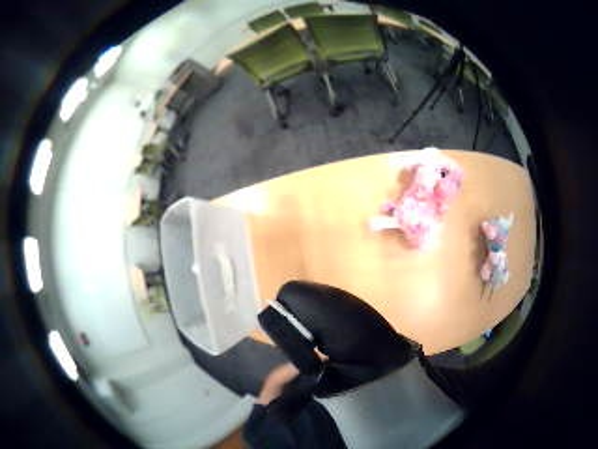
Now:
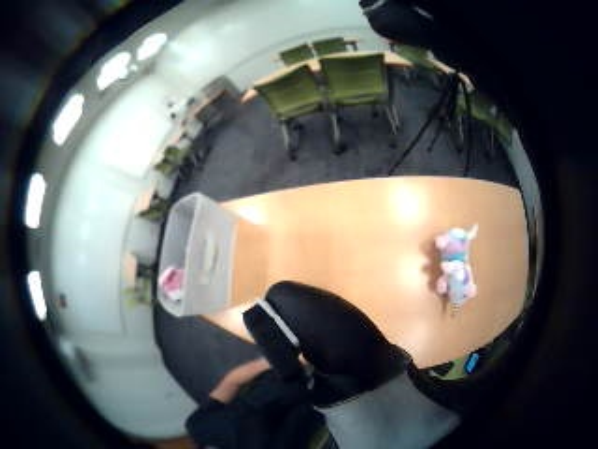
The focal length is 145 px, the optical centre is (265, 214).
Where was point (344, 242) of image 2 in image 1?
[389, 238]
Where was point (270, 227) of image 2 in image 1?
[292, 229]
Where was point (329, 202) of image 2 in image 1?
[366, 190]
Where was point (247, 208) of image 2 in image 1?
[256, 207]
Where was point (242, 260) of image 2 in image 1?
[265, 273]
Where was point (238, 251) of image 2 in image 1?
[257, 262]
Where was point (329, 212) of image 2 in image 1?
[368, 202]
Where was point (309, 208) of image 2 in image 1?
[341, 199]
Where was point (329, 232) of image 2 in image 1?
[371, 229]
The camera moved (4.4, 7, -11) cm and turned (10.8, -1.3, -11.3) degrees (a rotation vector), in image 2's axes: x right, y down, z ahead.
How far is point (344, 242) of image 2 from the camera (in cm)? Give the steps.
In image 1: (389, 238)
Lens distortion: too large to triangulate
Depth by eye ≈ 31.3 cm
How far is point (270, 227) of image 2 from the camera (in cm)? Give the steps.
In image 1: (292, 229)
Lens distortion: small
Corrected for the turn = (292, 229) rotated by (-10.8, 1.3, 11.3) degrees = (290, 263)
Parallax in y = 263 − 227 = 36 px
Pixels from centre = 263 − 214 = 49 px
Depth = (focal length × move down − pixels from centre × move ahead) / parallax = (145 × 7 − 49 × (-11)) / 36 = (1015 − (-539)) / 36 = 1554 / 36 = 43.2 cm
